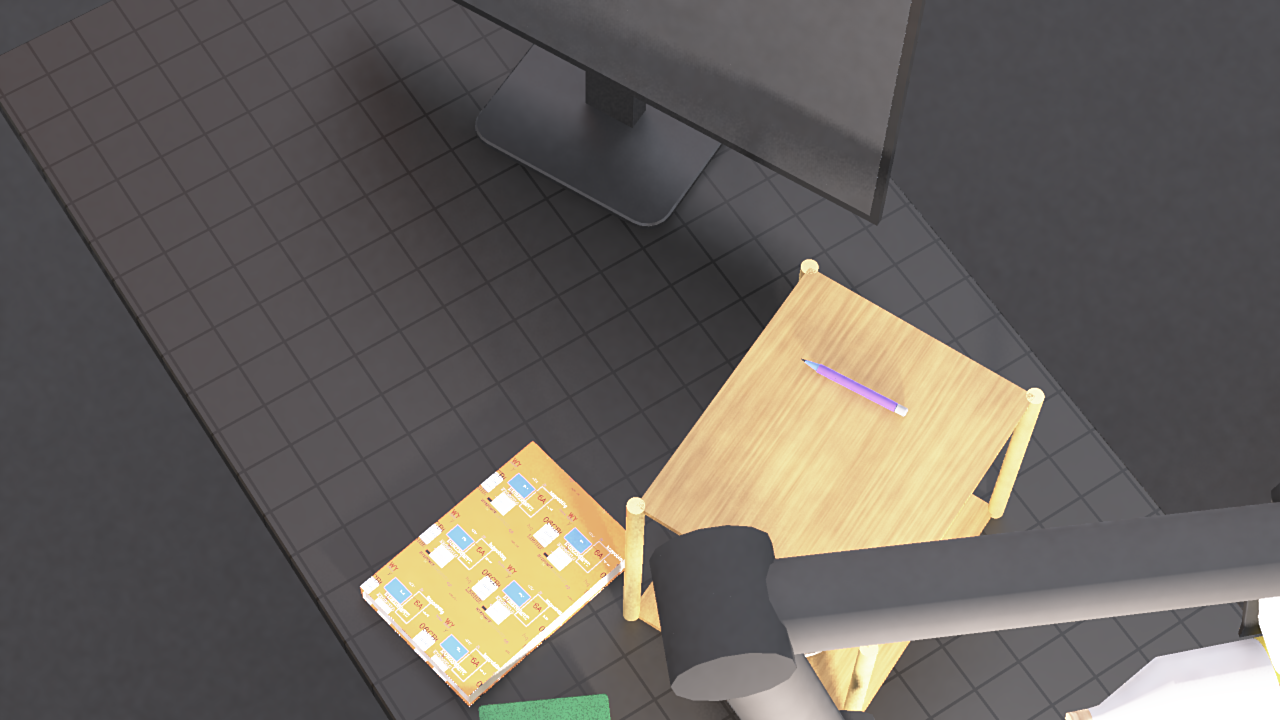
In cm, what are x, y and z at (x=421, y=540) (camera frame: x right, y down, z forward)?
(-19.6, 16.2, 227.6)

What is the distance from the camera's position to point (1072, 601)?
1.67 metres

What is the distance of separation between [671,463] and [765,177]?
1.613ft

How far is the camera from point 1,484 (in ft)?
10.95

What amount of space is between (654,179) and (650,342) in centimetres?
17.5

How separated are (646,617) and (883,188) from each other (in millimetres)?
444

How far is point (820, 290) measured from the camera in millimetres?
2166

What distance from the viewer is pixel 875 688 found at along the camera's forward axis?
224.1 cm

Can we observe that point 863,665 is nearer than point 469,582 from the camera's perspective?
Yes

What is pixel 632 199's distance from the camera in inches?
97.02

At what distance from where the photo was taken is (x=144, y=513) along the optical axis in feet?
10.90

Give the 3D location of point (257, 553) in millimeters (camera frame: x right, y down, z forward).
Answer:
(-496, 251, 3300)

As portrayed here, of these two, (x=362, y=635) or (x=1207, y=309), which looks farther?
(x=1207, y=309)

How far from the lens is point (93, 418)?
338.5 cm

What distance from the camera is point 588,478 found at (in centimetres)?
233.6

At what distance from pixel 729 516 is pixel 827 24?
0.43 metres

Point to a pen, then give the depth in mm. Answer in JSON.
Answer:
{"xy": [858, 388], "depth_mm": 2115}

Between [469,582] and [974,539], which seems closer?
[974,539]
